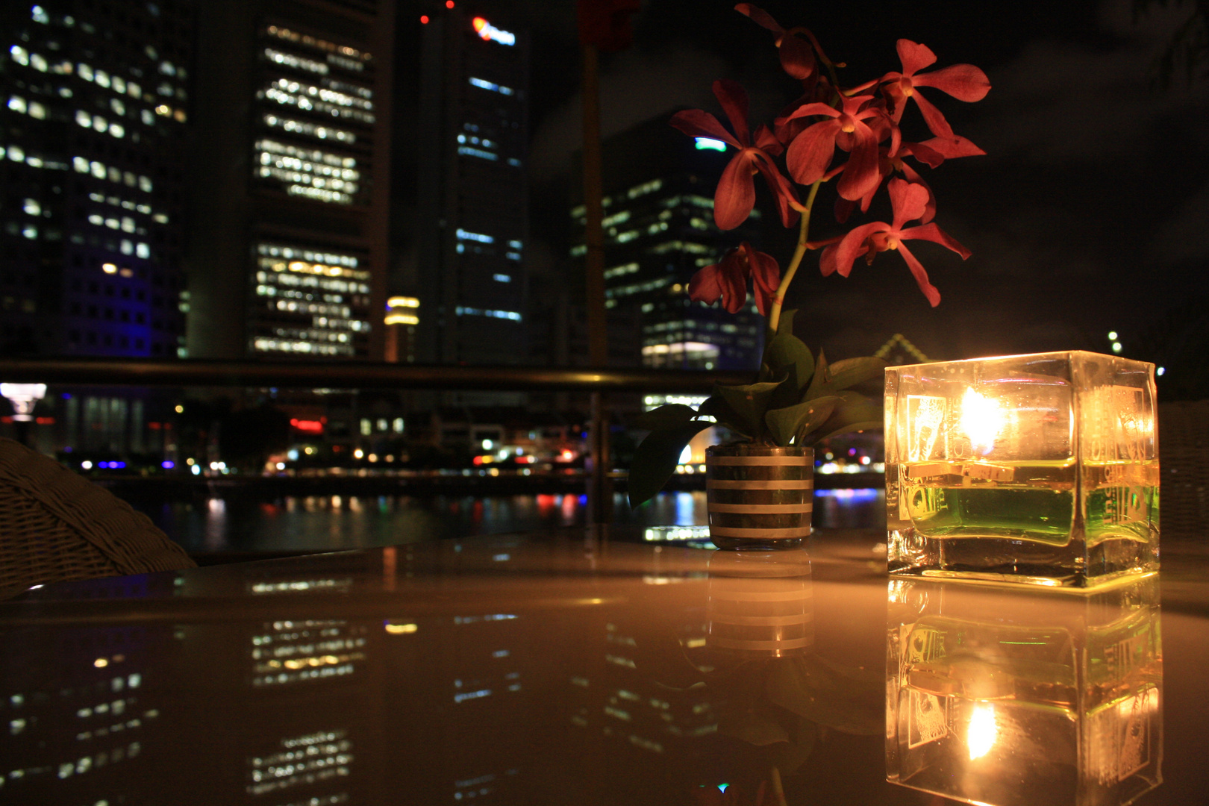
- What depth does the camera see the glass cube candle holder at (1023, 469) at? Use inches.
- 14.4 inches
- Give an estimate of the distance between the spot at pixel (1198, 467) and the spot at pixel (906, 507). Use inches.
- 11.4 inches
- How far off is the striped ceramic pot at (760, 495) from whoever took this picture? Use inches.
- 18.1 inches
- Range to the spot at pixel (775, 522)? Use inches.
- 18.2 inches
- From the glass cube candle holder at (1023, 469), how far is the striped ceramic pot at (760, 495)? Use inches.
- 5.4 inches
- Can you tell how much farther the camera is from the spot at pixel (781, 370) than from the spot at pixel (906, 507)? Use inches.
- 3.3 inches
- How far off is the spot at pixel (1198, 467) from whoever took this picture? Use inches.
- 21.7 inches
